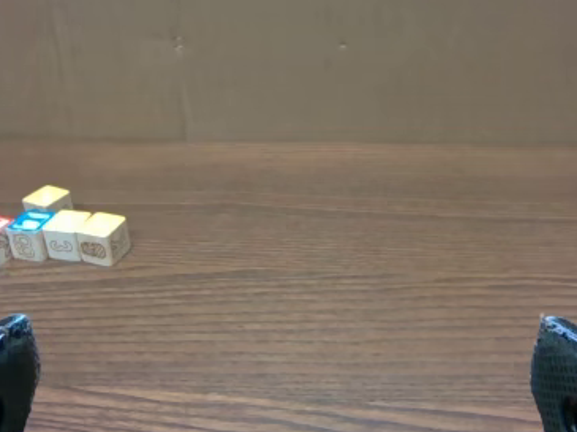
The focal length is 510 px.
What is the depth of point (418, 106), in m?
0.608
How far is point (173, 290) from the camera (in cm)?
39.2
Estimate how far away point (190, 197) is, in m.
0.519
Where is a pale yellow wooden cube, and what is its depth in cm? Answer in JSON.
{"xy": [105, 242], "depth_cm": 41.0}
